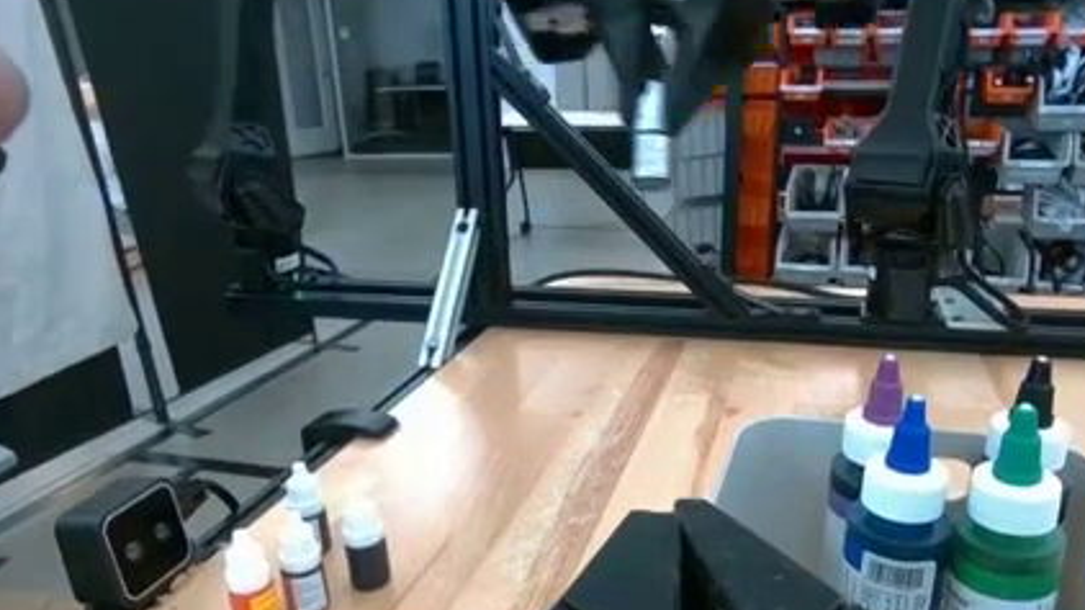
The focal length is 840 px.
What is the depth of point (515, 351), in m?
0.705
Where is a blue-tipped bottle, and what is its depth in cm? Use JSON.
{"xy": [901, 528], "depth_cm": 29.1}
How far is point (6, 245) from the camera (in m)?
2.072
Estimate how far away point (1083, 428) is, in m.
0.532
